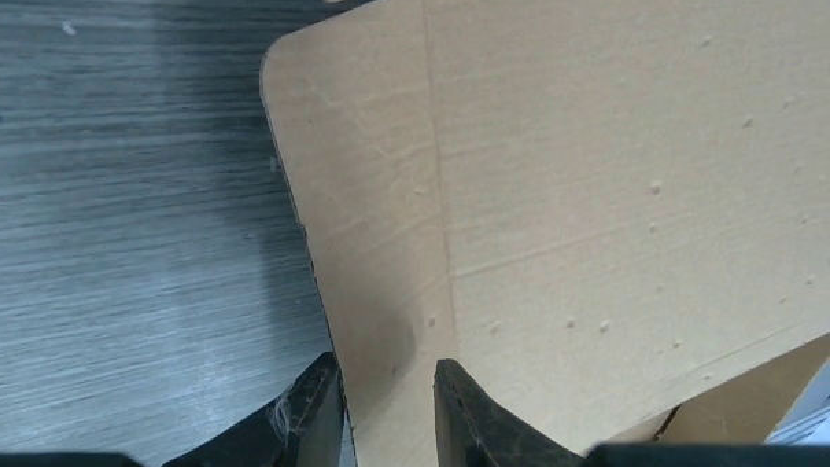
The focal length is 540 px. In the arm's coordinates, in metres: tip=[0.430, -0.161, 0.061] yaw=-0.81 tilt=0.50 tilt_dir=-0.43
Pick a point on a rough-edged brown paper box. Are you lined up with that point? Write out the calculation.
Rough-edged brown paper box: at (557, 171)
Where the gripper would land: (368, 334)
Gap right in the picture ~ 0.073 m
Gap up in the picture ~ 0.030 m
Picture right, in the arm's axes = (cos(yaw), sin(yaw)) = (cos(-0.81), sin(-0.81)) = (0.689, -0.724)
Picture up, in the arm's axes = (-sin(yaw), cos(yaw)) = (0.724, 0.689)
Move = gap right * picture right + gap up * picture up = 0.073 * (0.689, -0.724) + 0.030 * (0.724, 0.689) = (0.072, -0.032) m
Target = tip + move = (0.430, -0.161) + (0.072, -0.032) = (0.502, -0.193) m
Length of the move = sqrt(0.072**2 + (-0.032)**2) = 0.079 m
Lined up (within 0.02 m)? 0.079 >= 0.02, so no
